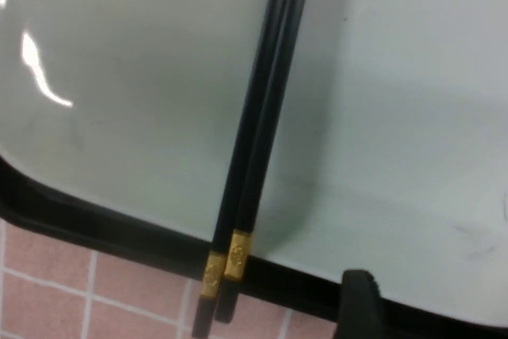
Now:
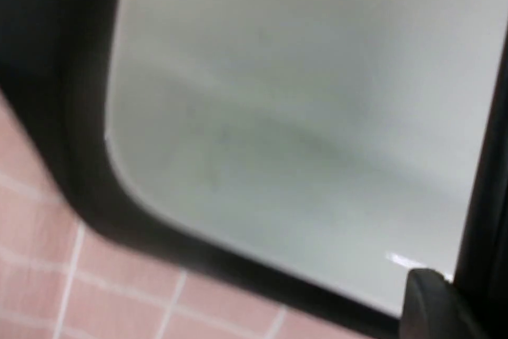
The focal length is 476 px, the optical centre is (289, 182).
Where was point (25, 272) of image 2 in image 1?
out of view
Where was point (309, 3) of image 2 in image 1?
out of view
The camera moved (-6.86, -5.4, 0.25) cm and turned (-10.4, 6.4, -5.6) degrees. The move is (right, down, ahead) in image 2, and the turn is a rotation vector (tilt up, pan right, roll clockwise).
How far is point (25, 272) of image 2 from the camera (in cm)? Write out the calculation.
In image 1: out of view, so can't triangulate
Estimated depth ≈ 21.5 cm
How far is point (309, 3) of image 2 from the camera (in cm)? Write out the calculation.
In image 1: out of view, so can't triangulate
Estimated depth ≈ 13.8 cm
